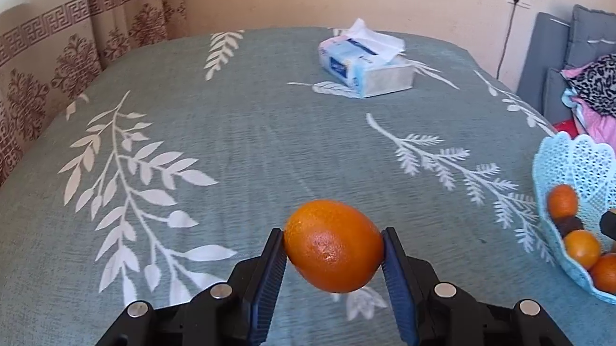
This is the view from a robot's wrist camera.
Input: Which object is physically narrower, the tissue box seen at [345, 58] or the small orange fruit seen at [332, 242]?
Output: The small orange fruit.
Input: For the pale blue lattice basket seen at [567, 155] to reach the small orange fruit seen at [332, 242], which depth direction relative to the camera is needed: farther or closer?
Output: Closer.
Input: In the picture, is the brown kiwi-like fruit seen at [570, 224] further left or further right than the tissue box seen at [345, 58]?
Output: Right.
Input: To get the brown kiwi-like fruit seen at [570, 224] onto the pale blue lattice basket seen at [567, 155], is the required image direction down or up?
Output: Up.
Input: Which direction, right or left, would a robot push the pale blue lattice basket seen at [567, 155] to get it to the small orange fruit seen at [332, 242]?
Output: Left.
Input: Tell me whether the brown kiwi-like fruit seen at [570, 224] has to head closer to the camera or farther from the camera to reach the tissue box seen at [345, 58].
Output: Farther.
